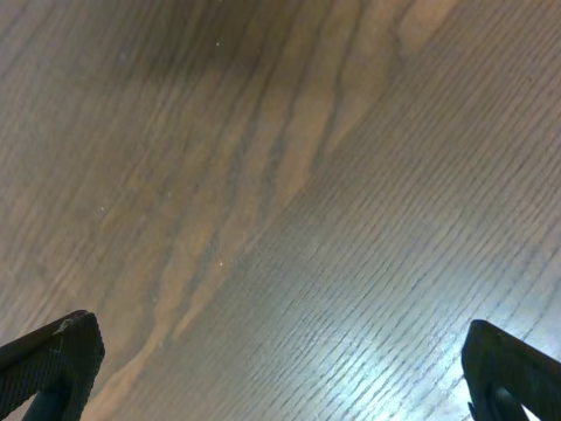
<question>Give me the direct distance from the surface at (220, 249) to the surface at (256, 102). Give it in inches. Use a full sentence.</question>
<answer>The surface at (220, 249) and the surface at (256, 102) sit about 3.6 inches from each other.</answer>
<question>Between the surface at (503, 249) and the surface at (449, 67), how far is it? Give it in inches. Use a full sentence.</question>
<answer>The surface at (503, 249) lies at a distance from the surface at (449, 67) of about 4.1 inches.</answer>
<question>From where this photo was taken, how far away is the surface at (440, 129)? Give it in inches. Use a full sentence.</question>
<answer>By my estimate, the surface at (440, 129) is 8.2 inches from the camera.</answer>
<question>How far is the surface at (449, 67) from where the picture was taken? Give it in inches. Use a full sentence.</question>
<answer>Measured from the camera, the surface at (449, 67) is 8.0 inches away.</answer>
<question>Any idea how far the surface at (297, 292) is from the surface at (435, 67)? Give it in inches. Use a full sentence.</question>
<answer>The direct distance between the surface at (297, 292) and the surface at (435, 67) works out to 5.9 inches.</answer>
<question>How far into the scene is the surface at (220, 249), counting from the camera? Give it in inches. Tell me briefly.</question>
<answer>The depth at the surface at (220, 249) is 9.3 inches.</answer>
<question>Can you tell how far the surface at (297, 292) is from the camera? Give it in inches. Tell me briefly.</question>
<answer>The surface at (297, 292) is at a depth of 9.2 inches.</answer>
